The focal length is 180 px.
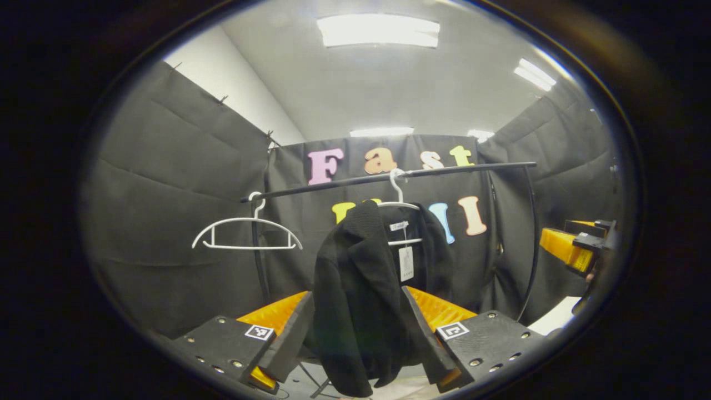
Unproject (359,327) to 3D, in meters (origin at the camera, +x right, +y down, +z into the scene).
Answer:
(0.009, 0.281, 0.273)

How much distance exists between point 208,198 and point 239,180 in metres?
0.322

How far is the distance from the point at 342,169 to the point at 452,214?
880mm

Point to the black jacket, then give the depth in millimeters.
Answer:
[361, 289], 289 millimeters

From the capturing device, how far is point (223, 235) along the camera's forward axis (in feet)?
2.691

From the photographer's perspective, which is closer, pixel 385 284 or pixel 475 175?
pixel 385 284

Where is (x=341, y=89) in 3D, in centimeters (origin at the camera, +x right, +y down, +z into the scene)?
(-20.6, -193.8, 215.7)

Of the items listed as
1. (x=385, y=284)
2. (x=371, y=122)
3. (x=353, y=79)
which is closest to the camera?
(x=385, y=284)

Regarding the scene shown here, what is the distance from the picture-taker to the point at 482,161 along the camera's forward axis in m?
1.140

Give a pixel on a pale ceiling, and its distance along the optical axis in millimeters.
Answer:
[389,83], 1968 millimeters

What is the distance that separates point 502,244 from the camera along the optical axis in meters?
0.810

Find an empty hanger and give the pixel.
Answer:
(246, 233)

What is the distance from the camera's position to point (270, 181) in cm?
131.6

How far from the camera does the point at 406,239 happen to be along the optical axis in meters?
0.429

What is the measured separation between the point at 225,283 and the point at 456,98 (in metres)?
3.442

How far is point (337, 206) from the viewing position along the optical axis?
3.896 ft

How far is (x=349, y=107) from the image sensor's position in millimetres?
2531

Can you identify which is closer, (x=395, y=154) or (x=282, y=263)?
(x=282, y=263)

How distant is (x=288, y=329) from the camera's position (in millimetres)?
79

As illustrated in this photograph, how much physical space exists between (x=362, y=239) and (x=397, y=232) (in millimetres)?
149

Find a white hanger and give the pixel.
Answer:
(397,192)
